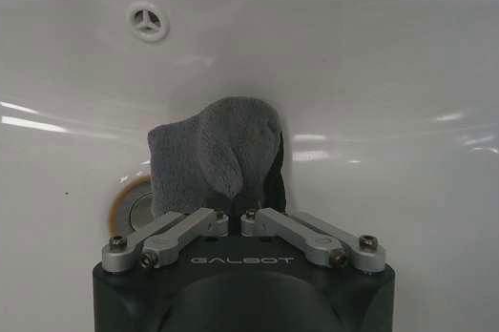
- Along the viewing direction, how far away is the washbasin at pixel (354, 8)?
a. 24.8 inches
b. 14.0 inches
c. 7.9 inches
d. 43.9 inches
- c.
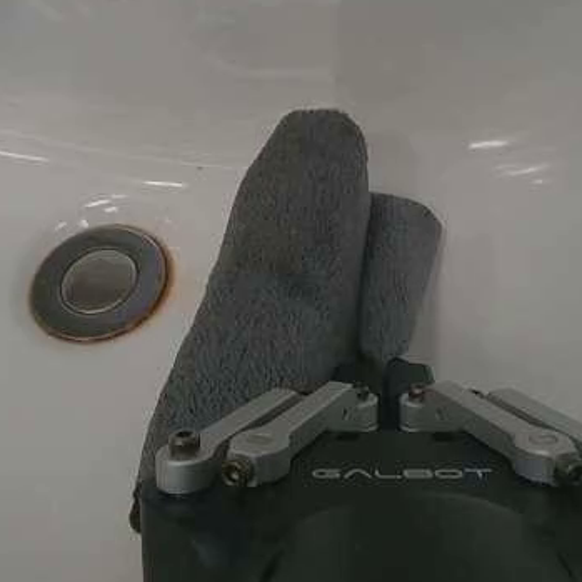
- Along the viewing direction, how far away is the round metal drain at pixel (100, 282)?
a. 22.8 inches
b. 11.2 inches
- b.
